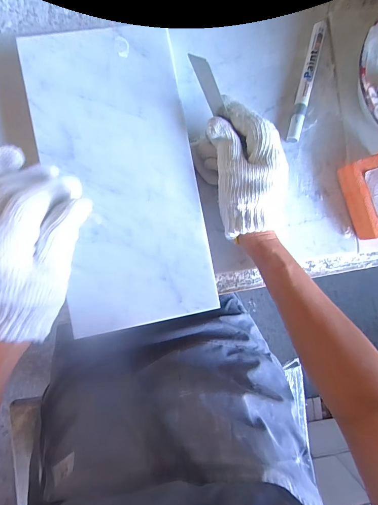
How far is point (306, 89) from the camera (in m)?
0.34
